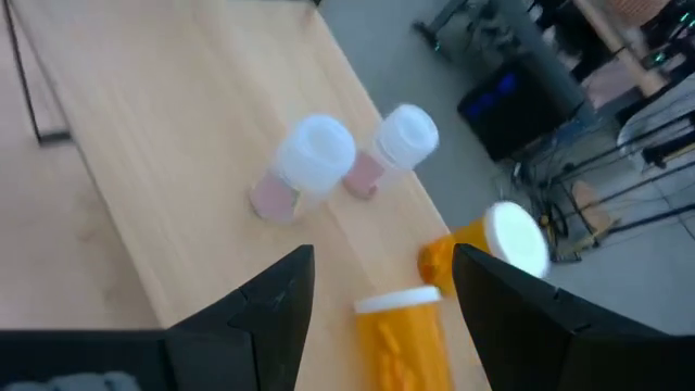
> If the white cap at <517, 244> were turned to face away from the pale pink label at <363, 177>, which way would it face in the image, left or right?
right
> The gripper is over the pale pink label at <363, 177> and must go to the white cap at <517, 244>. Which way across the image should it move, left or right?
right
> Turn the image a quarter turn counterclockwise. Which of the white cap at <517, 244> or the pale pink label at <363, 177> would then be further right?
the white cap
